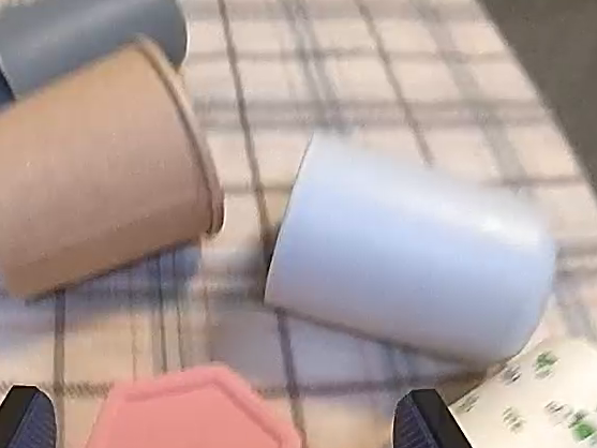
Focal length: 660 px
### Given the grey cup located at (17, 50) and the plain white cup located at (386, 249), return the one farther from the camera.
The grey cup

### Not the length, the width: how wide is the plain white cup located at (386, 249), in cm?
6.5cm

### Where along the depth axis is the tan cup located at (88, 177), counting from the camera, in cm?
23.2cm

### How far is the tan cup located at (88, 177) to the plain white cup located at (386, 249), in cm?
10.8cm

